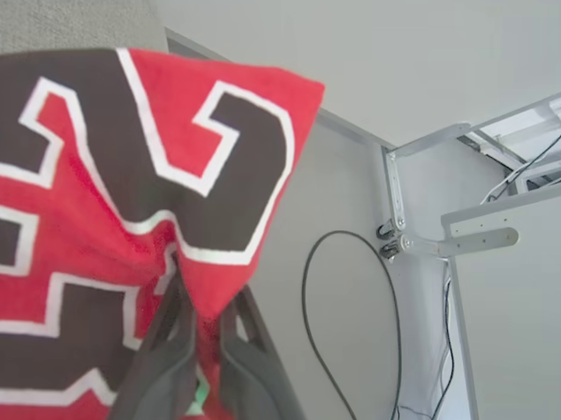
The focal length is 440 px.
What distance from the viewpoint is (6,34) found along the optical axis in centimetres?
21.1

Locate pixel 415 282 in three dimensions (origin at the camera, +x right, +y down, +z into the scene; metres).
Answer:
(0.283, 0.157, 0.989)

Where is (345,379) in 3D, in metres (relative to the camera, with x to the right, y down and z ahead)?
(0.108, 0.288, 0.761)

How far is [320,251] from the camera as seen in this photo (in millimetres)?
806

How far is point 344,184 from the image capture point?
35.99 inches

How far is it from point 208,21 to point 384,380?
0.698 meters

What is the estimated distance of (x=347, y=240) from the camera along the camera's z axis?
87.0 cm

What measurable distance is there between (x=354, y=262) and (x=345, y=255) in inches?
1.04

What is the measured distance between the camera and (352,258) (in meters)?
0.862

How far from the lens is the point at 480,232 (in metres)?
0.905

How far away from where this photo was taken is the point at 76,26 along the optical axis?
0.846ft

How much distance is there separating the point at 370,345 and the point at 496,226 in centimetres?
32.6

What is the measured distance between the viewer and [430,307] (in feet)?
3.288

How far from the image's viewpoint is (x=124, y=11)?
30.9 cm

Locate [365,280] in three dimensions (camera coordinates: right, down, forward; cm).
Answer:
(15.8, 13.6, 87.2)
